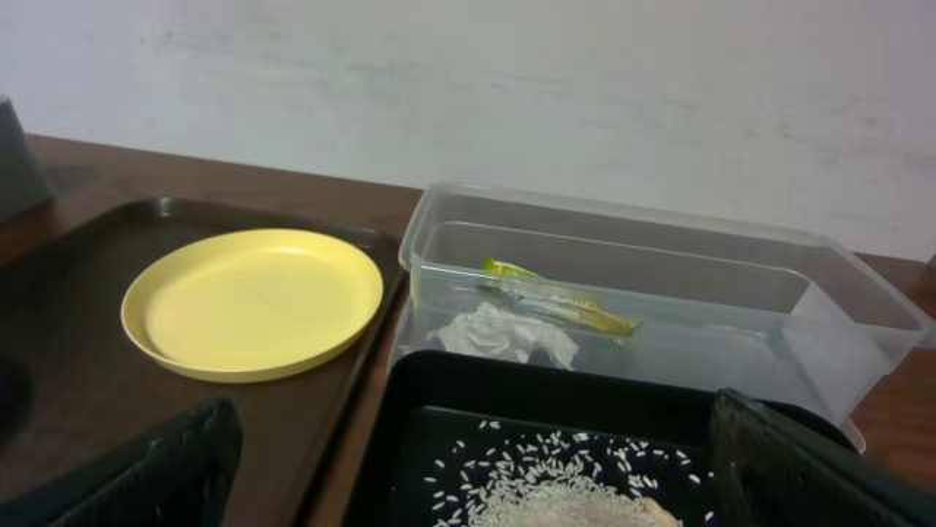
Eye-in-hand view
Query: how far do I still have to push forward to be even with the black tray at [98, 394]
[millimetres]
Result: 157 millimetres
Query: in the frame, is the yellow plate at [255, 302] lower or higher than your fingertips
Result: Higher
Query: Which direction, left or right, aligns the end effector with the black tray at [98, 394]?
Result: Left
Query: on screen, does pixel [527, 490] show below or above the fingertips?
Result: Below
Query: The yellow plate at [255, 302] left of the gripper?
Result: Yes
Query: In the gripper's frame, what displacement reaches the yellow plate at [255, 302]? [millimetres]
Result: Left by 168 millimetres, then down by 115 millimetres, then forward by 257 millimetres
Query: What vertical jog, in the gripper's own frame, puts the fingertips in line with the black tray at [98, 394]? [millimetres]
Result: Down by 124 millimetres
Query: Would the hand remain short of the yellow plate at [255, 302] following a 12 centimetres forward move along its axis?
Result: Yes
